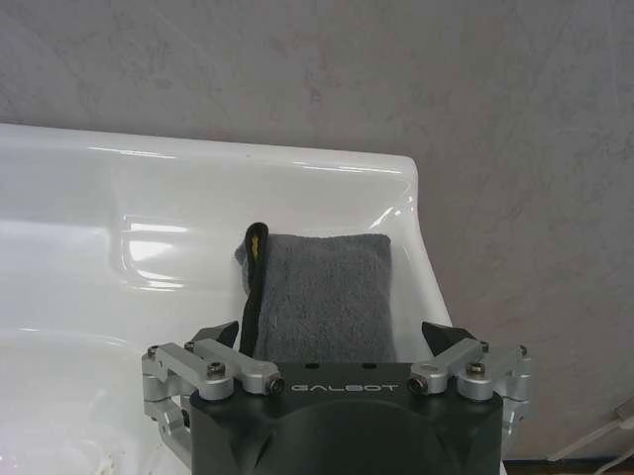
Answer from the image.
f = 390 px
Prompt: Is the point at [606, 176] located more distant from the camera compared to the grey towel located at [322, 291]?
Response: Yes

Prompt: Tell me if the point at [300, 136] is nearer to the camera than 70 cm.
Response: Yes

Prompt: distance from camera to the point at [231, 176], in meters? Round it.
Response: 0.27 m

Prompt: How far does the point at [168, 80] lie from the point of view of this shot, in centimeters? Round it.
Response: 26 cm

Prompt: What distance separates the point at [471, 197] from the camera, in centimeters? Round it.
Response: 34 cm

